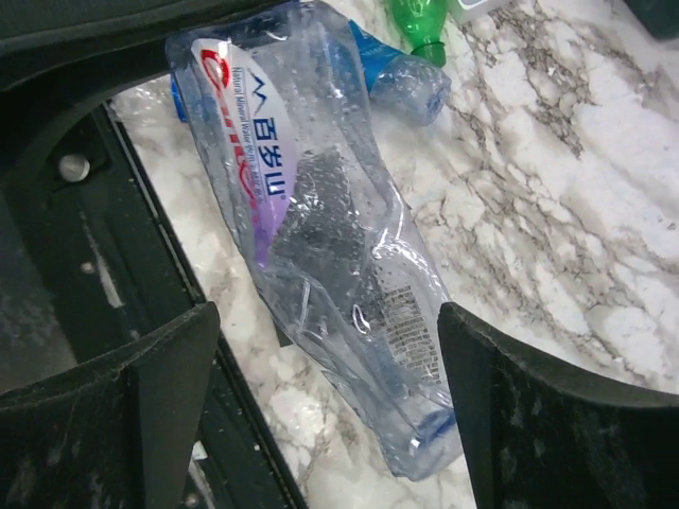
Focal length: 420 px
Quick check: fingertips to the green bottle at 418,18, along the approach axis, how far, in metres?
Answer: 0.323 metres
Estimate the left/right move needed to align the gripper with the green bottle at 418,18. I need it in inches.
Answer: 3.0 inches to the right
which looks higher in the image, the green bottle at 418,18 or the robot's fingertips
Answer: the green bottle at 418,18
